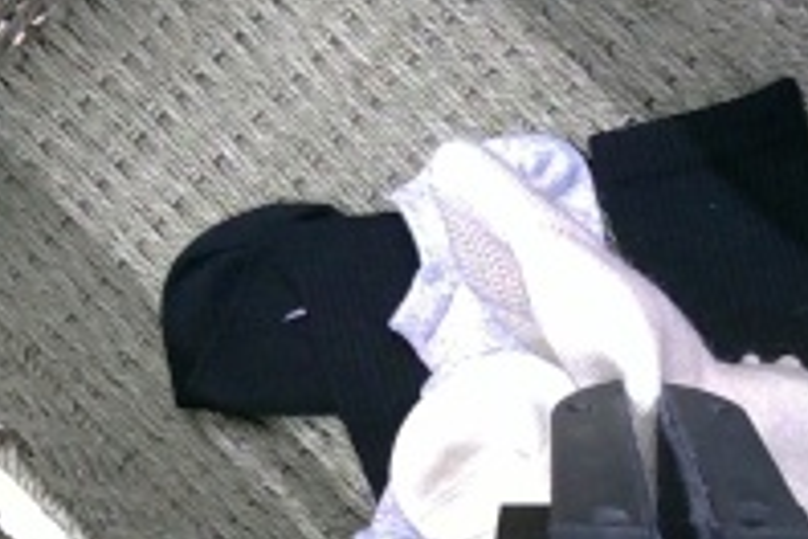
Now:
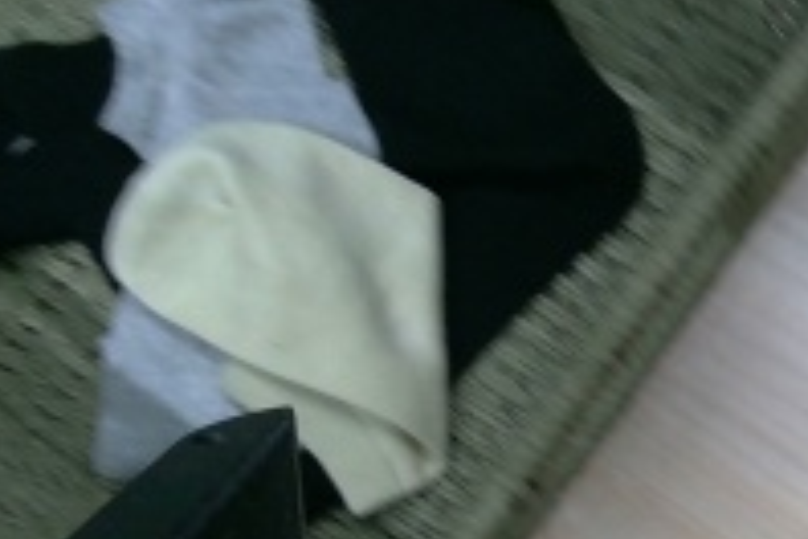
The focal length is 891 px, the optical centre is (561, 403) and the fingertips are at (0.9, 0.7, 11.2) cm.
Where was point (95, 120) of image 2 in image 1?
[380, 310]
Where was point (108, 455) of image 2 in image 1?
out of view
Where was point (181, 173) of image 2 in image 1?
[480, 413]
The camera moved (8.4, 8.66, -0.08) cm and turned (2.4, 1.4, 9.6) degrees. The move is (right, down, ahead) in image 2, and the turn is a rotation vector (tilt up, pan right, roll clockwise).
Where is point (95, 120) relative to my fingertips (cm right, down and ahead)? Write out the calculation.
In image 1: (380, 310)
Lens distortion: small
Corrected for the turn = (380, 310) rotated by (-2.4, -1.4, -9.6) degrees = (348, 380)
Shift in y = 380 − 120 = 260 px
Pixels from centre = 380 − 403 = -23 px
Depth = (focal length × move down − pixels from centre × move ahead) / shift = (891 × 8.66 − (-23) × (-0.08)) / 260 = (7716.06 − 1.84) / 260 = 7714.22 / 260 = 29.7 cm
Right of the camera ≈ -15.7 cm
Down from the camera ≈ -9.5 cm
Offset = (right, down, depth) − fingertips = (-15.7, -9.5, 29.7) − (0.9, 0.7, 11.2) = (-16.6, -10.2, 18.5) cm
Is that point where the fingertips would close? no
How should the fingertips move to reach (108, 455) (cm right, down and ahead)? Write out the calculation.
In image 1: out of view, so can't triangulate
Estimated depth ≈ 27.4 cm
Right of the camera ≈ -14.1 cm
Down from the camera ≈ 1.6 cm
Offset = (right, down, depth) − fingertips = (-14.1, 1.6, 27.4) − (0.9, 0.7, 11.2) = (-15.0, 0.9, 16.2) cm
Is that point where the fingertips would close? no
